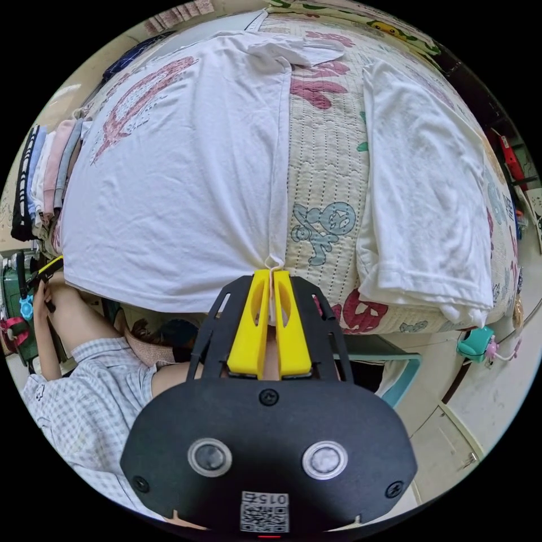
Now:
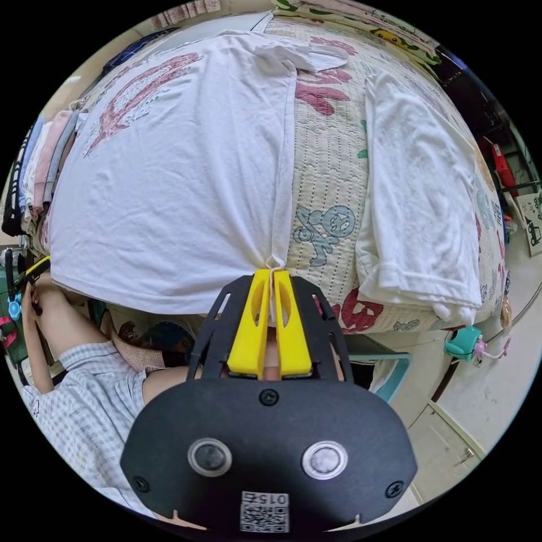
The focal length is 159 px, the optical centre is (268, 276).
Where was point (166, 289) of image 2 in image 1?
[170, 289]
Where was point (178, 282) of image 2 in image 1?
[180, 282]
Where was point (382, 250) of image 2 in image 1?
[382, 248]
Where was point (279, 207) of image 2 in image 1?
[274, 207]
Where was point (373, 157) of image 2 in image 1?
[373, 150]
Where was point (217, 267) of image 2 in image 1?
[216, 267]
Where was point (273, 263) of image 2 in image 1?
[272, 263]
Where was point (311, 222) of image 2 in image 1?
[309, 221]
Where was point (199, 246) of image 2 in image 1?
[199, 248]
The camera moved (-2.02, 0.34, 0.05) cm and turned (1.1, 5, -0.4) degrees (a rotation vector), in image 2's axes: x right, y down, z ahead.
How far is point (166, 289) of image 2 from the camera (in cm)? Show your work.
Match in image 1: (170, 289)
Lens distortion: too large to triangulate
Depth ≈ 18.0 cm
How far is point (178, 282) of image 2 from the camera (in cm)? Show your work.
Match in image 1: (180, 282)
Lens distortion: too large to triangulate
Depth ≈ 18.2 cm
